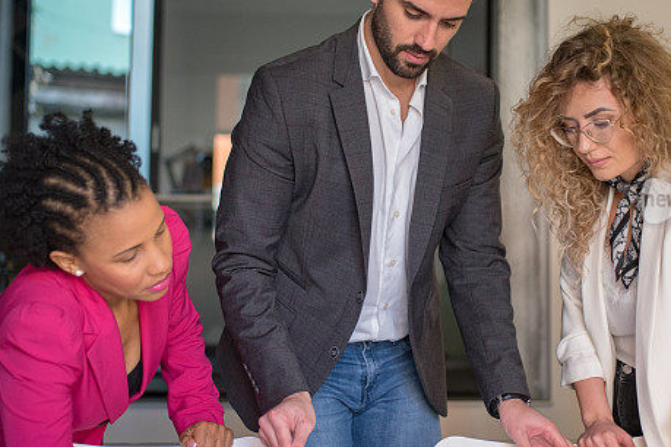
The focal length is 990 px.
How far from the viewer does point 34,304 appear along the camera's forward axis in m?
1.43

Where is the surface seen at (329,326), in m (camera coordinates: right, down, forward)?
(-0.01, 0.18, 1.75)

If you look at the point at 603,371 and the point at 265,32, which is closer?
the point at 603,371

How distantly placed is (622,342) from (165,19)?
2397 millimetres

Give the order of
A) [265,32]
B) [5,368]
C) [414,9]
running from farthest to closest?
[265,32], [414,9], [5,368]

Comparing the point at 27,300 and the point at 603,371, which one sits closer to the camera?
the point at 27,300

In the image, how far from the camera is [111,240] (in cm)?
148

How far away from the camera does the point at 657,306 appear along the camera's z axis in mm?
1631

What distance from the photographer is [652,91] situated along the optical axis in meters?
1.69

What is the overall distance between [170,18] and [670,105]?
236 centimetres

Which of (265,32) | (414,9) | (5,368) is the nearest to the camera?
(5,368)

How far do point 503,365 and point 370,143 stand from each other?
469 millimetres

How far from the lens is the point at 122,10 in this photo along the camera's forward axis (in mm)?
3660

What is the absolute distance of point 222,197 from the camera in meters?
1.80

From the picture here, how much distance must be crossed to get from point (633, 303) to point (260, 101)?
0.76m

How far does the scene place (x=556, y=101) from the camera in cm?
180

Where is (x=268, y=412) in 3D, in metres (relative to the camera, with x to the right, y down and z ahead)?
(-0.10, 0.28, 1.47)

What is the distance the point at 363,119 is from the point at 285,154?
0.50 ft

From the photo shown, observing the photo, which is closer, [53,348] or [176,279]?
[53,348]

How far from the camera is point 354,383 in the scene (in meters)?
1.82

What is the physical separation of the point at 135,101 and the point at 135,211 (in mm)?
2221

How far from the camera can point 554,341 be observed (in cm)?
325

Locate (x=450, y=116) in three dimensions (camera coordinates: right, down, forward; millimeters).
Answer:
(218, -203, 1856)
